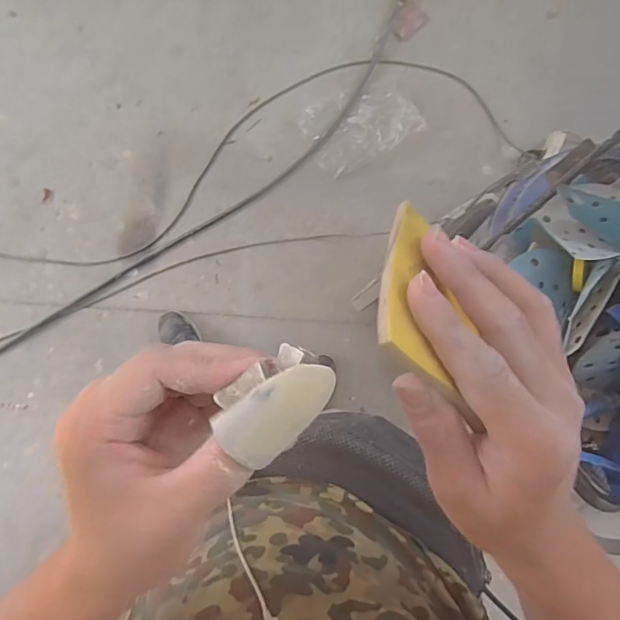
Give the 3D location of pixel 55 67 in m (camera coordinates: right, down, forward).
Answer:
(-0.715, -0.682, 1.328)

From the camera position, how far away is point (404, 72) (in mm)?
1353

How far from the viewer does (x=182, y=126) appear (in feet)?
4.332

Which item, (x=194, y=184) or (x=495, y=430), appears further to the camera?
(x=194, y=184)

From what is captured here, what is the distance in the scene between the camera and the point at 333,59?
1383mm

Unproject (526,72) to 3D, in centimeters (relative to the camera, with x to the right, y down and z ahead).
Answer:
(64.3, -70.7, 140.4)

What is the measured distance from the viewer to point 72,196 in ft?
4.295

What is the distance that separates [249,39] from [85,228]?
71.7cm

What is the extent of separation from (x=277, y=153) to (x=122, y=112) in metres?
0.457

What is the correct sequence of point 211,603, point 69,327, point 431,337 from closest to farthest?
point 431,337 → point 211,603 → point 69,327

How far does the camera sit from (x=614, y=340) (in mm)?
497

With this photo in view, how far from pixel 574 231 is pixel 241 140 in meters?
0.981

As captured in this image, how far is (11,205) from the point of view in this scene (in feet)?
4.227

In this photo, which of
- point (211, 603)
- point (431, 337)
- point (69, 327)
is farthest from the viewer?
point (69, 327)

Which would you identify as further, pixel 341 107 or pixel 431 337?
pixel 341 107

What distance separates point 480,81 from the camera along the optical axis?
138.1cm

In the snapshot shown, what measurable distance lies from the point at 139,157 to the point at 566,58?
1.311 metres

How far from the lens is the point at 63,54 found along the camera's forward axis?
4.374 ft

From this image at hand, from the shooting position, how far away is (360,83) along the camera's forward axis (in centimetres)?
133.8

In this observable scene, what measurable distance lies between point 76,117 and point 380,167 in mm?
863

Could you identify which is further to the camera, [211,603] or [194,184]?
[194,184]

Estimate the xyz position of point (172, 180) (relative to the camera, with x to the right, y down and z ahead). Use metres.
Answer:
(-0.382, -0.361, 1.315)

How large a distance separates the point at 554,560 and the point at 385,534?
0.184 m
